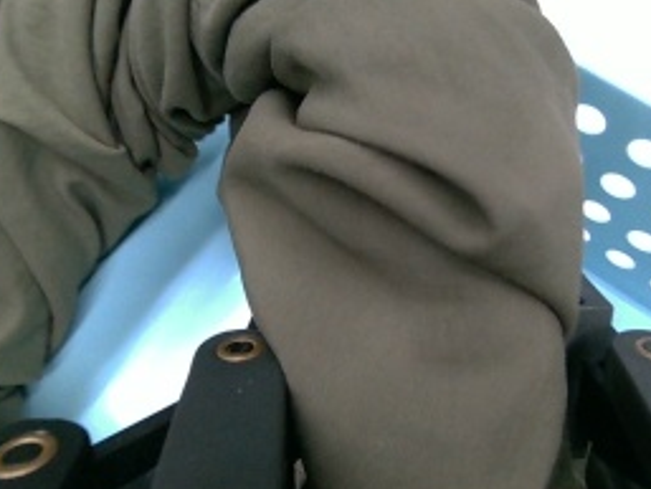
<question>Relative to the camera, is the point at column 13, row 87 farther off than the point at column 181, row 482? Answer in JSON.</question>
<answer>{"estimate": true}</answer>
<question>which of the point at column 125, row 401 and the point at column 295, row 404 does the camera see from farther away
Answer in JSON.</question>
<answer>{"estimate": "point at column 125, row 401"}</answer>
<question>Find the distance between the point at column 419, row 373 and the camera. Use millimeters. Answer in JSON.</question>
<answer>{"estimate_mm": 68}</answer>
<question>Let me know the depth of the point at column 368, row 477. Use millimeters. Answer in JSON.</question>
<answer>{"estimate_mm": 67}</answer>
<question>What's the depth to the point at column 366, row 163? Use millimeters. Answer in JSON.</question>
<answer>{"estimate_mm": 69}</answer>
